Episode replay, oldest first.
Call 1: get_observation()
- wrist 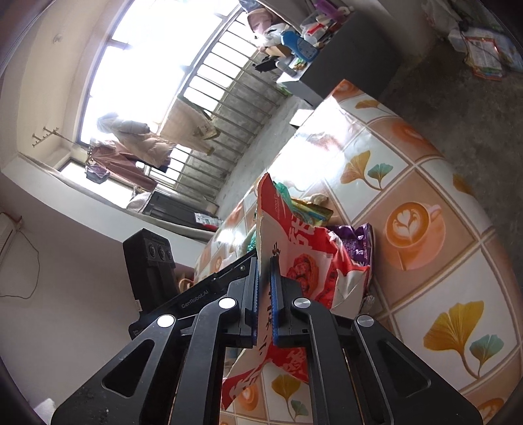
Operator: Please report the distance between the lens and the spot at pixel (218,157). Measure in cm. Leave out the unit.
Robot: 247
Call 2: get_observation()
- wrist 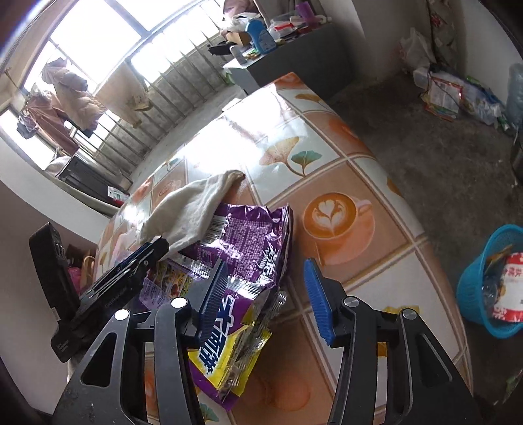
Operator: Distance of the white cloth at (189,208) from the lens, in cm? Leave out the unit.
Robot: 24
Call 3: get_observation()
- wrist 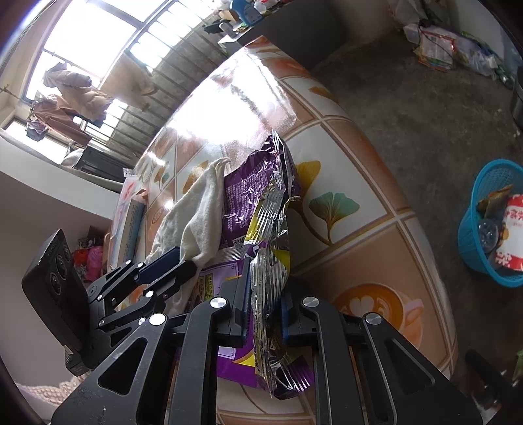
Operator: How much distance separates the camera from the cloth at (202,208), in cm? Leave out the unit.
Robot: 18
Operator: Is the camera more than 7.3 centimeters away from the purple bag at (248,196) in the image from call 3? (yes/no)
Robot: yes
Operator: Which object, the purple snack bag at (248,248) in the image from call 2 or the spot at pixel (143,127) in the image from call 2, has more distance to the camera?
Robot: spot at pixel (143,127) in the image from call 2
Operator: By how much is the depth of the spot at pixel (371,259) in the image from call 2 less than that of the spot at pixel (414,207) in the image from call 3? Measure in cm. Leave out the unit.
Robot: 34
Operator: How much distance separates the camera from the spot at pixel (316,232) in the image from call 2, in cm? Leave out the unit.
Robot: 16
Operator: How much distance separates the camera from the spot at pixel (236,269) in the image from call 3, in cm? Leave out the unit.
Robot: 15
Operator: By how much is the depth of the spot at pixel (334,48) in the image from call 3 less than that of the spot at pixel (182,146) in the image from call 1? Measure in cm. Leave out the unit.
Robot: 145
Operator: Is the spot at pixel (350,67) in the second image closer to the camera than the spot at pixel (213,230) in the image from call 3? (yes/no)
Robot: no
